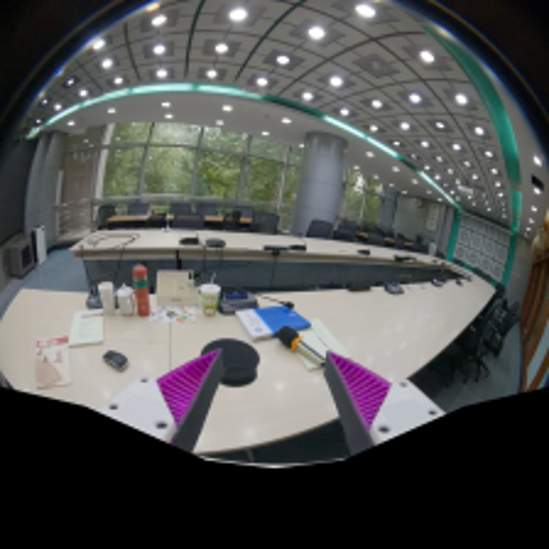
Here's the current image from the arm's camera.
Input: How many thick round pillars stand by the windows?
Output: one
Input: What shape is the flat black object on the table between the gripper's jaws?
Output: It is round, like a disc.
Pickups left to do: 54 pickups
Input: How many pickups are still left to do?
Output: 54 pickups
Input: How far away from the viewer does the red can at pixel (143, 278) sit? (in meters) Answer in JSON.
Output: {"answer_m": 0.77}
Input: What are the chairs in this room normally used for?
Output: sitting on
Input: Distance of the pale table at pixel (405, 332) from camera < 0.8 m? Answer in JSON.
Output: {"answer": false}
